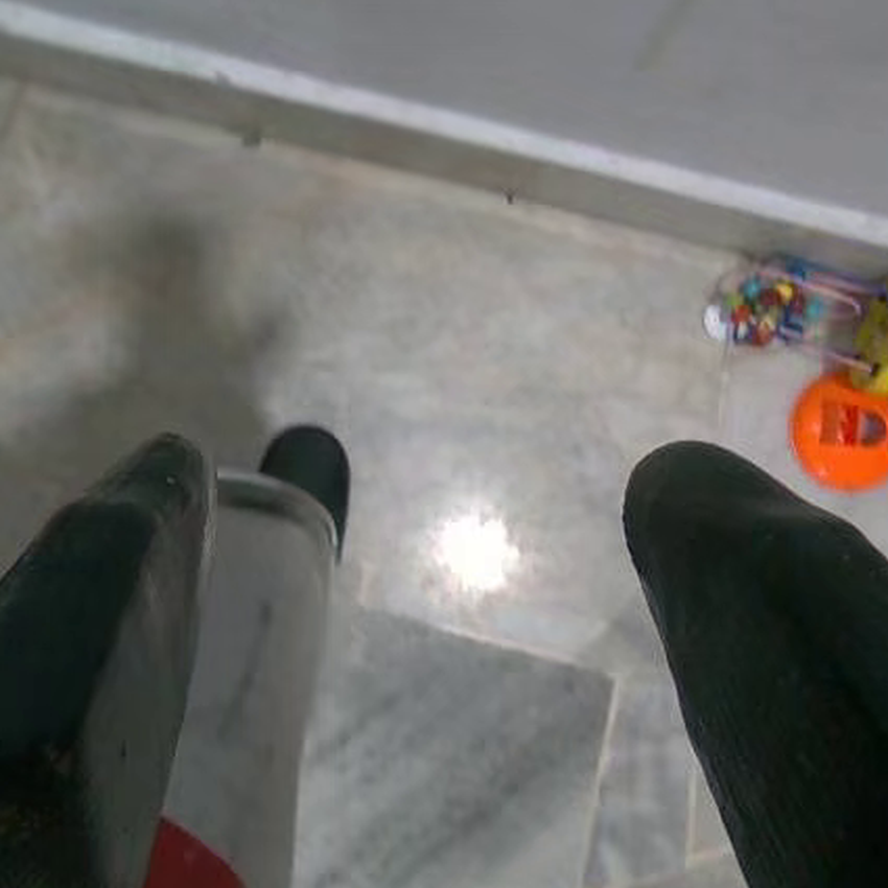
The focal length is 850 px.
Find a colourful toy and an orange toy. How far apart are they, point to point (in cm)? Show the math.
Colourful toy: at (868, 324), depth ≈ 61.3 cm
Orange toy: at (855, 437), depth ≈ 61.7 cm
Gap in the image plane ≈ 8.2 cm
Depth gap = 61.7 − 61.3 = 0.4 cm
Distance = √(gap in the image plane² + depth gap²) = √(8.2² + 0.4²) = 8.2 cm
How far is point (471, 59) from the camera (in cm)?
47.6
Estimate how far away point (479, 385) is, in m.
0.639
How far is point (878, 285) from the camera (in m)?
0.607
